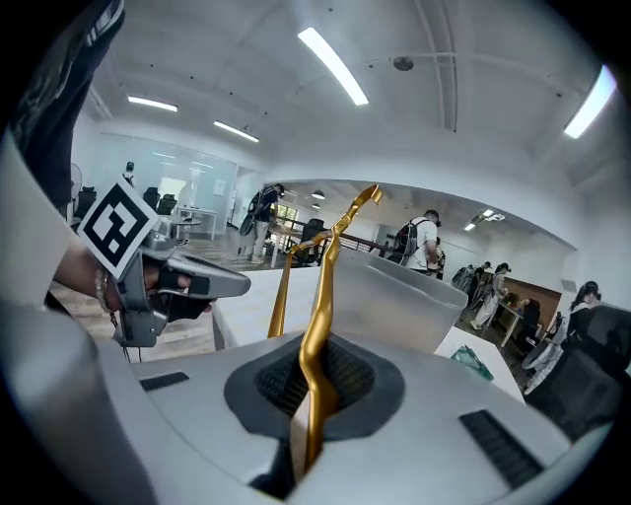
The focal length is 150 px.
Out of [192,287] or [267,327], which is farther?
[267,327]

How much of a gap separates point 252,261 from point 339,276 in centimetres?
342.5

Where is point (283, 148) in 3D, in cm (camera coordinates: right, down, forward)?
(-127.7, -405.4, 494.6)

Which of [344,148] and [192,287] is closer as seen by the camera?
[192,287]

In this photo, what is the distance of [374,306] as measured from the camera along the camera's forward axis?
285 millimetres

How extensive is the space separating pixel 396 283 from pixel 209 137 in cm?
614.8

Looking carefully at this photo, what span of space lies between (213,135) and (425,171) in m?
6.017

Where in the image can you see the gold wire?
(320, 326)

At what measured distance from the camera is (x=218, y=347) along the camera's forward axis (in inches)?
25.51

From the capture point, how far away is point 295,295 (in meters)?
0.653

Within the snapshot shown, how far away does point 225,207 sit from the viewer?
5.028 m

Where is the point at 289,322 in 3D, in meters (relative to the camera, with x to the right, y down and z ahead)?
(-0.090, 0.223, 0.463)

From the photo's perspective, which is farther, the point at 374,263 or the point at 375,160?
the point at 375,160

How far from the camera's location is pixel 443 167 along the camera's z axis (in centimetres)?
210.1

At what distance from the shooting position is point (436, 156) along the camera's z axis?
2.147 m

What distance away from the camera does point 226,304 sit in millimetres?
441

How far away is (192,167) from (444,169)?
681.7 centimetres

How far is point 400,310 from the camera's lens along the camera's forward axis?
242mm
